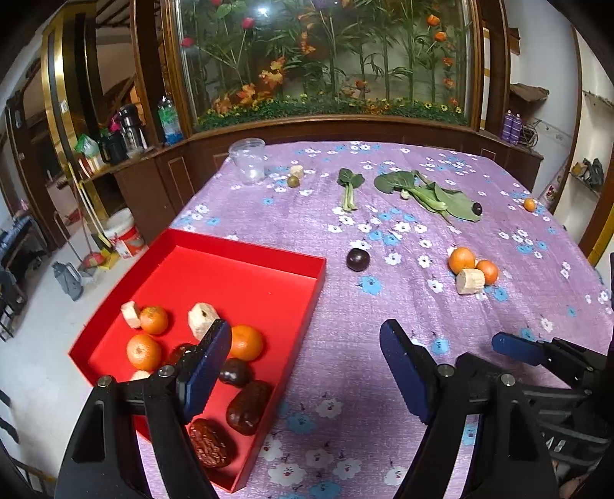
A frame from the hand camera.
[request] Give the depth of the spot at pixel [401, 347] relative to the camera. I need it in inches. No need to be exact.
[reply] 3 inches
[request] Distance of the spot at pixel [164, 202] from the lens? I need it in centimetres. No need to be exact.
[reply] 132 centimetres
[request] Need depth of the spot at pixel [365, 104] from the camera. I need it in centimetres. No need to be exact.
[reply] 111 centimetres
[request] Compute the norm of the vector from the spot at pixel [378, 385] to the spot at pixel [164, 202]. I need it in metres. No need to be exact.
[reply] 1.59 metres
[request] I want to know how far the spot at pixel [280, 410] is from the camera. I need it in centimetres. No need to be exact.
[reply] 17 centimetres
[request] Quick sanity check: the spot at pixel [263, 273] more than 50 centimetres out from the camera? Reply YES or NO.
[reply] NO
